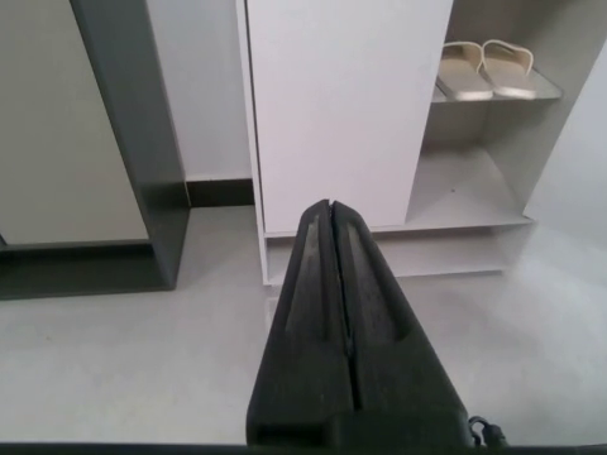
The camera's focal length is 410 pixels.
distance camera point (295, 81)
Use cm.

51.8 cm.

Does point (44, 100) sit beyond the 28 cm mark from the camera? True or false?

true

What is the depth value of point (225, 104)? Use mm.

Roughly 800 mm from the viewpoint.

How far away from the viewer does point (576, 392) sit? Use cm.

63.9 cm, roughly.

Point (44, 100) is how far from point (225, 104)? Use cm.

I'd say 35.1 cm.

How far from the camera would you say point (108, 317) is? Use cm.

It's 71.7 cm away.

